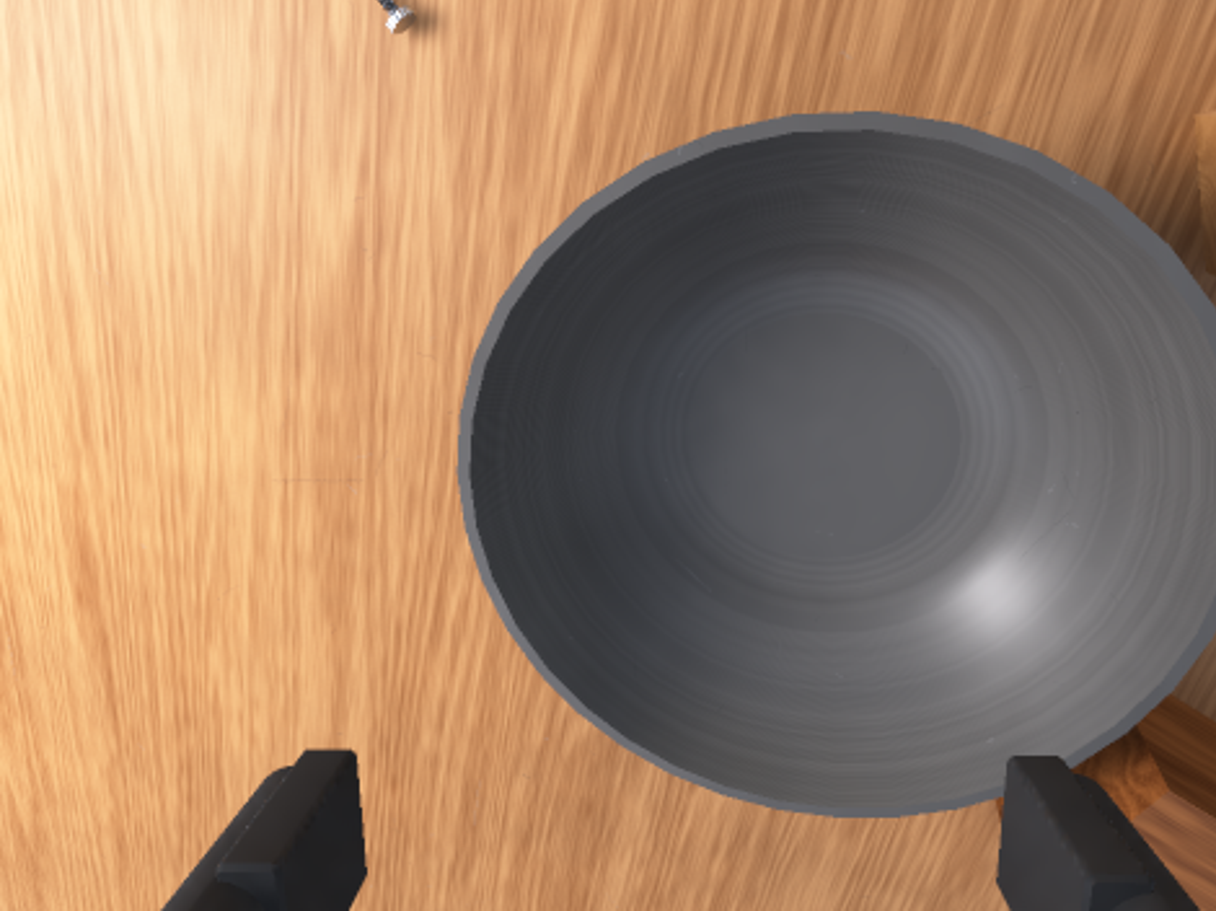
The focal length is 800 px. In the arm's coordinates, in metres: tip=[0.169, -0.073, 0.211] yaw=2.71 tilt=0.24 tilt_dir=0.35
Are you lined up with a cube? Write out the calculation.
Cube: pixel (1209, 813)
Spot straight below the gripper: (761, 432)
Offset right in the picture ≈ 0.102 m
Offset up in the picture ≈ -0.064 m
Picture right, in the arm's axes = (cos(yaw), sin(yaw)) = (cos(2.71), sin(2.71)) = (-0.908, 0.418)
Picture up, in the arm's axes = (-sin(yaw), cos(yaw)) = (-0.418, -0.908)
Move = offset right · picture right + offset up · picture up = 0.102 · (-0.908, 0.418) + (-0.064) · (-0.418, -0.908) = (-0.066, 0.101) m
New position = tip + move = (0.169, -0.073) + (-0.066, 0.101) = (0.103, 0.028) m
Length of the move = √((-0.066)² + 0.101²) = 0.121 m
Lined up (within 0.02 m)? 0.121 ≥ 0.02, so no
